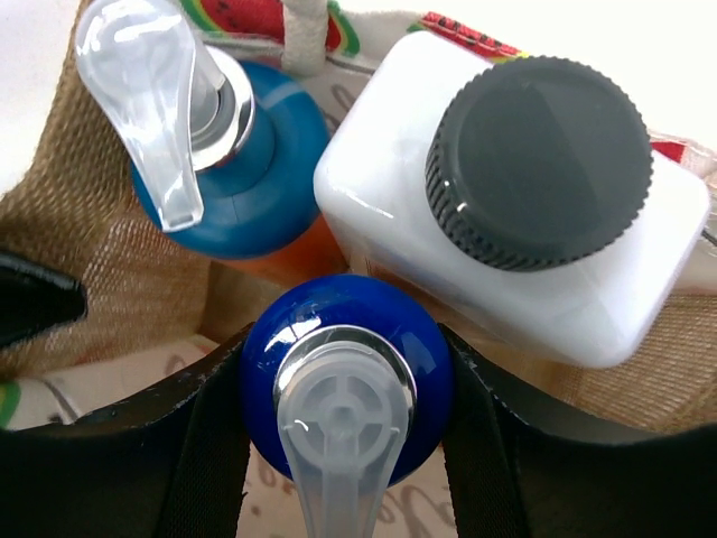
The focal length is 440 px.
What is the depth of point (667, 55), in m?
0.255
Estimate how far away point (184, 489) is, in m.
0.073
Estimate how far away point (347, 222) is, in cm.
9.3
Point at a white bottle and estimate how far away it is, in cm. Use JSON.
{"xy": [392, 202], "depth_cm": 8.8}
